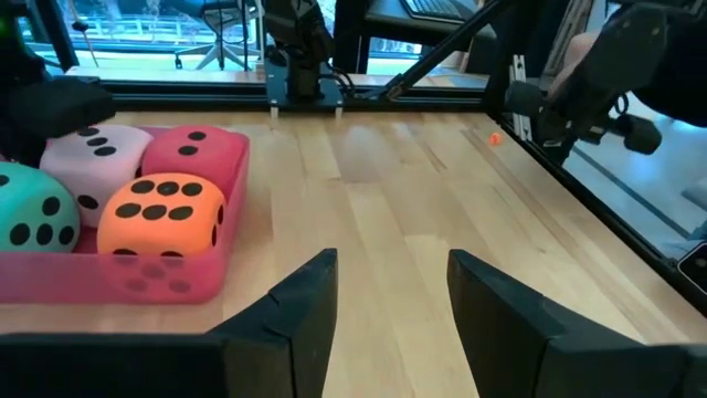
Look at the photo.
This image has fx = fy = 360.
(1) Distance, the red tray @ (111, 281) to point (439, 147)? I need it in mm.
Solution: 475 millimetres.
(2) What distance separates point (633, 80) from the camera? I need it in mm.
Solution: 336 millimetres.
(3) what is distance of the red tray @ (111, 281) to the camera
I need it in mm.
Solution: 276 millimetres.
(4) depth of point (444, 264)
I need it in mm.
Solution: 385 millimetres.
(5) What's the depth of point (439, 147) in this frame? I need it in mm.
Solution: 586 millimetres.
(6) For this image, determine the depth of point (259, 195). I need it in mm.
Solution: 433 millimetres.
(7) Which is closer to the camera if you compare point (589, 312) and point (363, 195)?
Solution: Point (589, 312).
